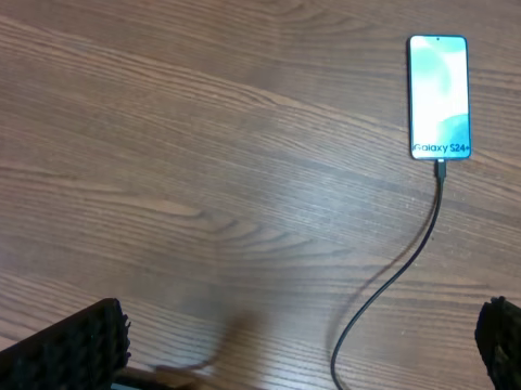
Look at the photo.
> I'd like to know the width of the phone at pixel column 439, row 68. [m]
approximately 0.074 metres
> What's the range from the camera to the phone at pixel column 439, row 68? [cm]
approximately 43.5 centimetres
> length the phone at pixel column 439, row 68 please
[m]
approximately 0.157 metres
